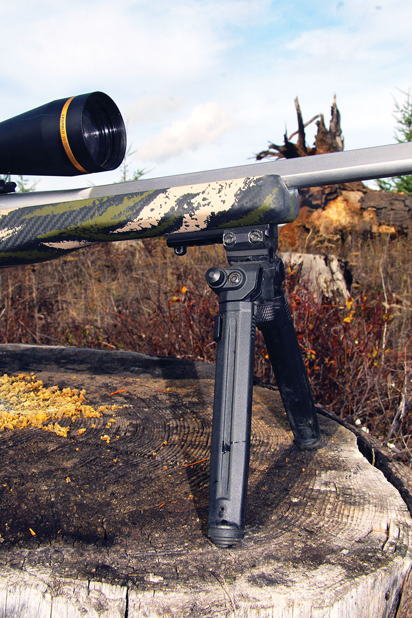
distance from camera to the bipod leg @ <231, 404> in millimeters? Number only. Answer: 401
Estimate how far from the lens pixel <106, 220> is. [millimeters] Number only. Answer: 455
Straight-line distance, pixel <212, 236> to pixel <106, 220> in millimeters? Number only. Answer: 73
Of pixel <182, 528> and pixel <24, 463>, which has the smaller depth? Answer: pixel <182, 528>
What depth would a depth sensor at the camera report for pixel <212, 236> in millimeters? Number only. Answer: 440
